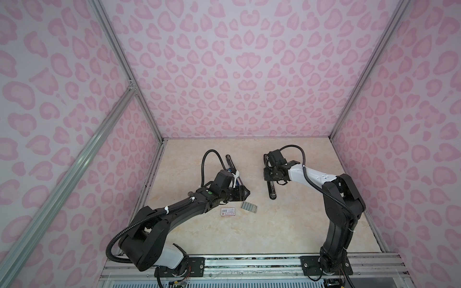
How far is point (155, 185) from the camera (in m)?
1.01
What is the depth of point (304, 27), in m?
0.79
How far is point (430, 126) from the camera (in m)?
0.65
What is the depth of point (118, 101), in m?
0.84
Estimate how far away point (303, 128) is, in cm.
121.9
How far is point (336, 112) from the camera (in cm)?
112.1
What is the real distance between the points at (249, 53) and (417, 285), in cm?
119.8
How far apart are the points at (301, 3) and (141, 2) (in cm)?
64.3
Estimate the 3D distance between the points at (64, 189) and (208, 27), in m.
0.80
